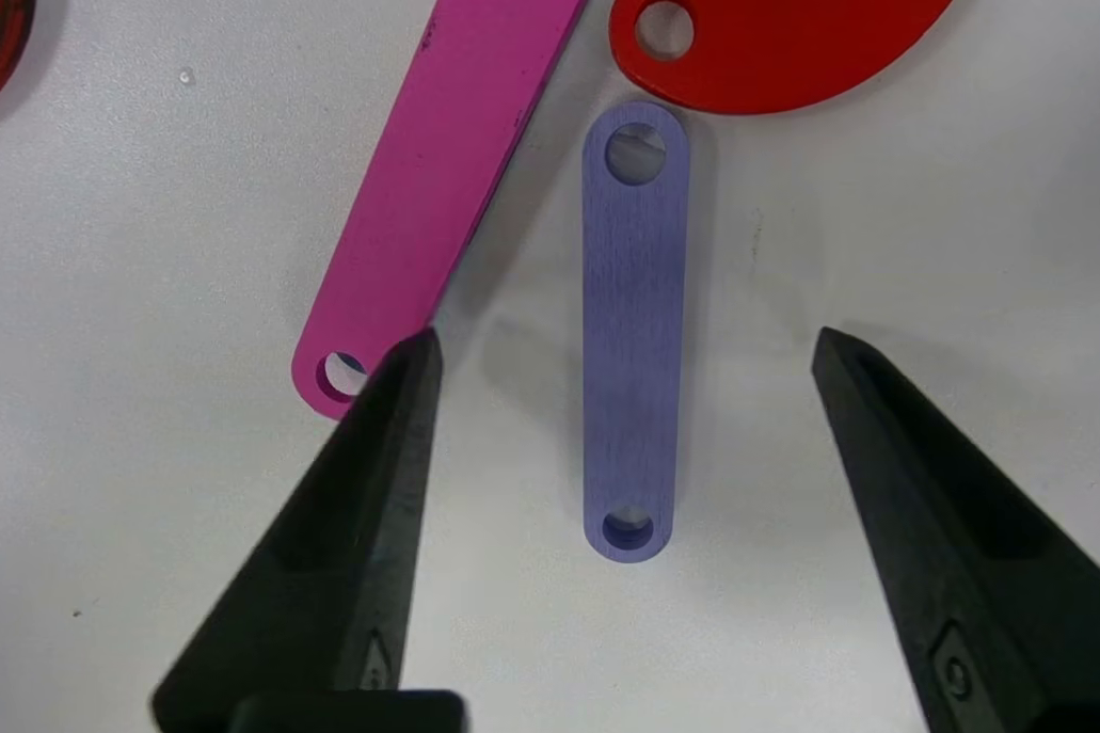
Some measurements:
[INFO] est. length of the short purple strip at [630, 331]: 4 in
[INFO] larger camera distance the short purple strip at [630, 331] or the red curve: the short purple strip
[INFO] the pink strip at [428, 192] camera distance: 5 in
